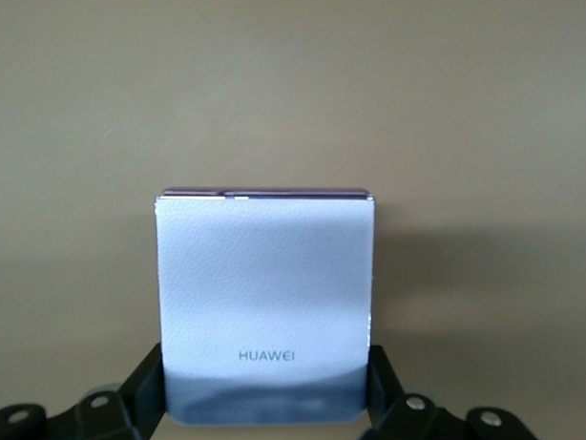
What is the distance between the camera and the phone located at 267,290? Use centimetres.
I'd say 12.4 centimetres.

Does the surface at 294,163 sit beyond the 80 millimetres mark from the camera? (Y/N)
Y

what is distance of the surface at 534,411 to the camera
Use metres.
0.182 metres from the camera.

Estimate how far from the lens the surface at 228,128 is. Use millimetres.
The camera is 180 millimetres from the surface at 228,128.

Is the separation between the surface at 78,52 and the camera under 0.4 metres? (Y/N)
Y

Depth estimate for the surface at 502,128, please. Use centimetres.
The depth is 17.3 centimetres.

